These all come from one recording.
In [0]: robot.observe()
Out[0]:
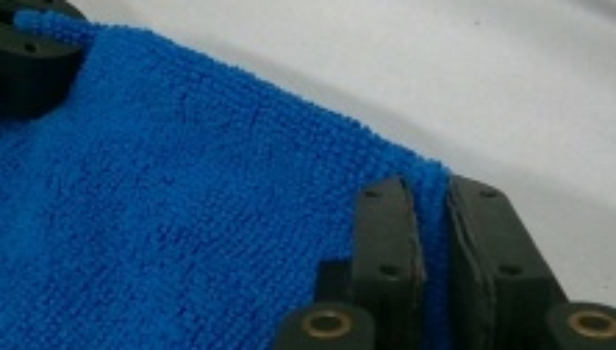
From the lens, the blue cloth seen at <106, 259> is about 0.117 metres away.
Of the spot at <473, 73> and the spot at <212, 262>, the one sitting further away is the spot at <473, 73>.
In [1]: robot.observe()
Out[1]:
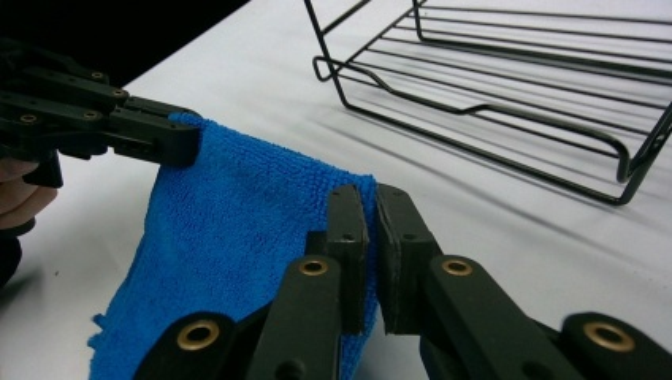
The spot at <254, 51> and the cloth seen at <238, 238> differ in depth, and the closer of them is the cloth seen at <238, 238>.
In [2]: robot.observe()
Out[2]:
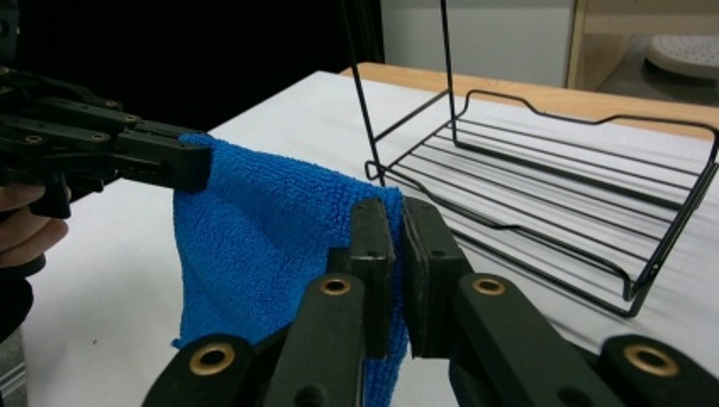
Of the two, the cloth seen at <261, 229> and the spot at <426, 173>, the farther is the spot at <426, 173>.
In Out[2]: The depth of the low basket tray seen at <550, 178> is 0.314 metres.
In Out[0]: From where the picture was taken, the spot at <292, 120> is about 0.115 metres away.
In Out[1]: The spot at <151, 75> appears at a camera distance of 0.489 metres.
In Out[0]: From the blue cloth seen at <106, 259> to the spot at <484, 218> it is 0.071 metres.
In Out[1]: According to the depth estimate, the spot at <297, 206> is 0.130 metres from the camera.
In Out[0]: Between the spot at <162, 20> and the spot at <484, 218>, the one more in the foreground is the spot at <484, 218>.
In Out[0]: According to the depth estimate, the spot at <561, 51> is 0.126 metres from the camera.
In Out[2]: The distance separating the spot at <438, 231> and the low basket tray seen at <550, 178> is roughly 0.269 metres.
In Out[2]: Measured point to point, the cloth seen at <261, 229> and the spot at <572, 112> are 0.397 metres apart.
